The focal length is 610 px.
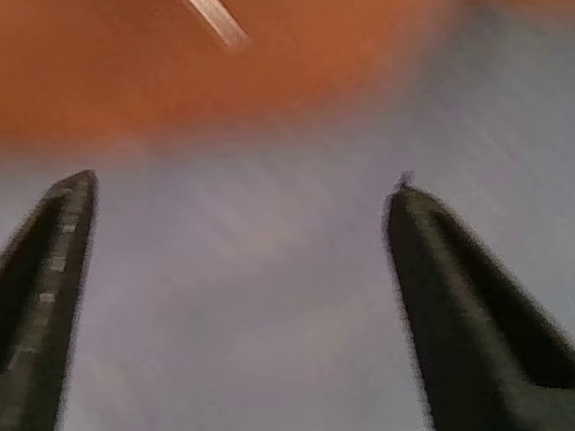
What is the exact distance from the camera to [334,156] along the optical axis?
17.5cm

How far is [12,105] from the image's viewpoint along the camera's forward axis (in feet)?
0.508

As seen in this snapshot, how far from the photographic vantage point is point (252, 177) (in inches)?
6.67

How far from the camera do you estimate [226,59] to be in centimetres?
16.6

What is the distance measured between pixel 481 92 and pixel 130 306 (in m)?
0.115

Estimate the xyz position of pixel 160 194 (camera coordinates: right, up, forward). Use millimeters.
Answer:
(-34, 6, 162)

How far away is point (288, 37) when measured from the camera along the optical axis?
0.557 ft

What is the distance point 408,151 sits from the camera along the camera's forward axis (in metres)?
0.178

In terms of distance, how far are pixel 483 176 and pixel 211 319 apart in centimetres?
8.7

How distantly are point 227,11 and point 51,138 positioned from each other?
5.9cm

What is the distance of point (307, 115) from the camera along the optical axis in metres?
0.173

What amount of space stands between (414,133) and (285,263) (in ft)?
0.169

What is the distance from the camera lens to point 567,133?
19.1cm

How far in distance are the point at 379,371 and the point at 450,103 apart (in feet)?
0.258

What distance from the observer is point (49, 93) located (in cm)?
15.7

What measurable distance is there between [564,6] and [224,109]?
102 millimetres

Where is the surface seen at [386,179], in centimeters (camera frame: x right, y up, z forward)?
(2.7, 1.0, 17.7)

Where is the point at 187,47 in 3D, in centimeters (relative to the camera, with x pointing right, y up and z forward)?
(-2.7, 4.6, 16.4)
